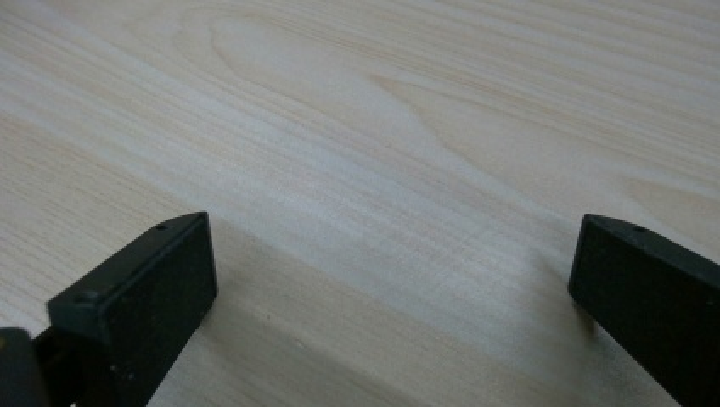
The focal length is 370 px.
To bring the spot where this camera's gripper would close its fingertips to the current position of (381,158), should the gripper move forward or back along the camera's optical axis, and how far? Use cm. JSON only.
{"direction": "forward", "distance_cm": 3.1}

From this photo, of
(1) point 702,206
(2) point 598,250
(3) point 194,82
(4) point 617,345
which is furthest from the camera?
(3) point 194,82

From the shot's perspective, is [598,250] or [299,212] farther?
[299,212]

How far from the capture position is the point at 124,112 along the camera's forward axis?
15.3 centimetres

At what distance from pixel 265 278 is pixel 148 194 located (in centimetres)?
5.6

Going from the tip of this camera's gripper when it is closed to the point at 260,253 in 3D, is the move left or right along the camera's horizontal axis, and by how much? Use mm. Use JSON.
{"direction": "left", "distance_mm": 43}

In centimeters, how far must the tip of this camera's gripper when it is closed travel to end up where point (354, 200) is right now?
2.6

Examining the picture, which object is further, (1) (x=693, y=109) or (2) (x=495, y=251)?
(1) (x=693, y=109)

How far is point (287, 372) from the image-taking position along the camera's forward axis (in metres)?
0.110

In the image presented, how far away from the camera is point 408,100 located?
15.6cm

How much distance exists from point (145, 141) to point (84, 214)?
1.38 inches

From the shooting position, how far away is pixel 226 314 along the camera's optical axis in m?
0.117

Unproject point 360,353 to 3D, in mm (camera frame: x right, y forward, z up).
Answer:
(0, 112, -46)

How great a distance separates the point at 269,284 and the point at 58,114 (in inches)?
4.66

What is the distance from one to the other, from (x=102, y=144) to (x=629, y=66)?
0.226 metres

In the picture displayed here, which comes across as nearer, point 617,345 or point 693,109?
point 617,345

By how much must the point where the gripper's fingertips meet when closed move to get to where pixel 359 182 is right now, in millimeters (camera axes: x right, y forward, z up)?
(-9, 26, 14)

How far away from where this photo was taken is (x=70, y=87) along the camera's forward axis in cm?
15.9

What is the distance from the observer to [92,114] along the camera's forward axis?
0.152m

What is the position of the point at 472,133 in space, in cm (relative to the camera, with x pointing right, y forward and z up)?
(4.6, 14.8, 2.8)

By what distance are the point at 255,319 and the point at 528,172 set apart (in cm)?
11.1

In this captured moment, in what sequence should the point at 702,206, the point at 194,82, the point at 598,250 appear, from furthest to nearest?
the point at 194,82
the point at 702,206
the point at 598,250

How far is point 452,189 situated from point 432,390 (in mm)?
68

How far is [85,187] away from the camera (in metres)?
0.136

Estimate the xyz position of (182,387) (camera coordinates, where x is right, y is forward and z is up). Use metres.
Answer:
(-0.048, 0.099, -0.050)

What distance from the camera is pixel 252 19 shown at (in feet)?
0.589

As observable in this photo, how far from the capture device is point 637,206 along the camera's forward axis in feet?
0.434
